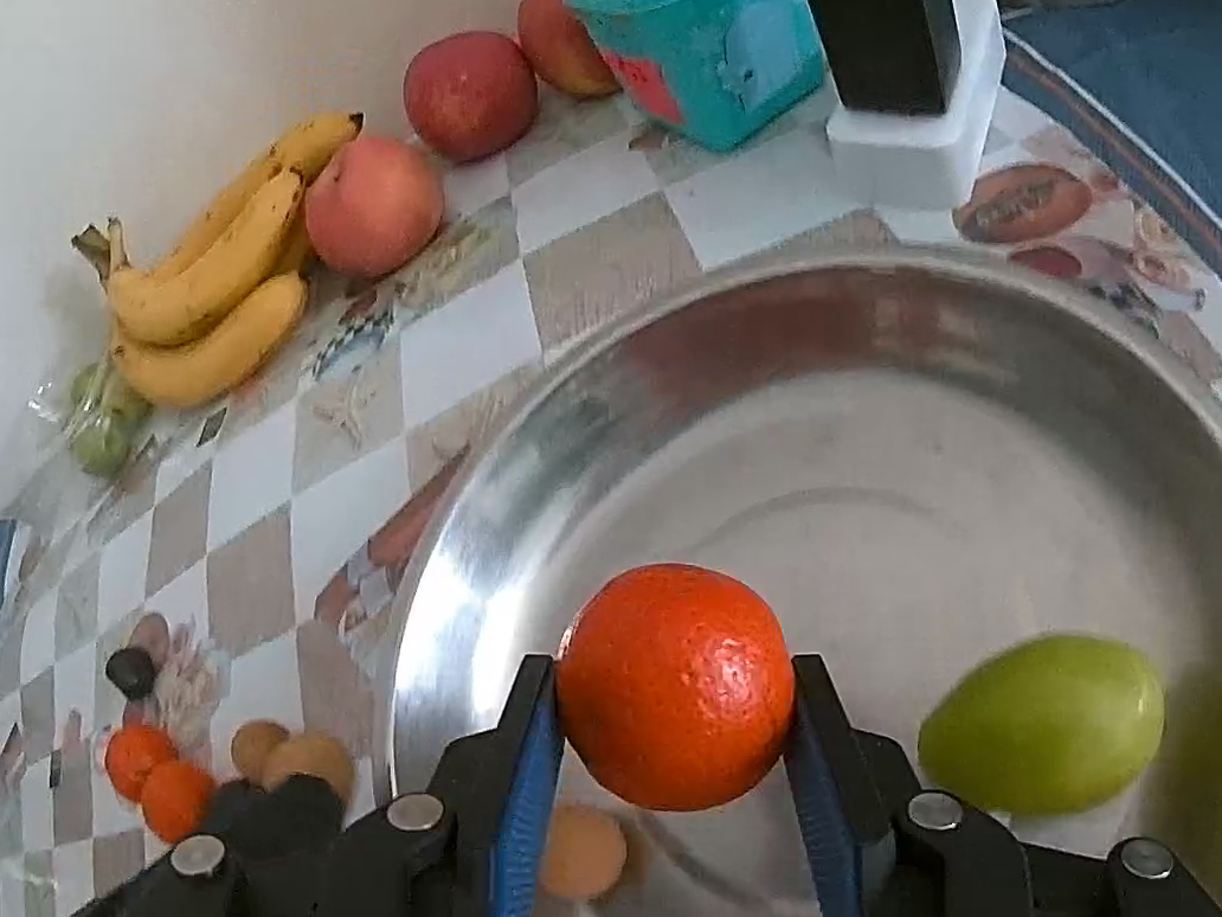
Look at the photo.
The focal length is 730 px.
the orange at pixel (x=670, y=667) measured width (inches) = 1.4
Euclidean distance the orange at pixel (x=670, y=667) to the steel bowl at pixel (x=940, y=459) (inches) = 4.8
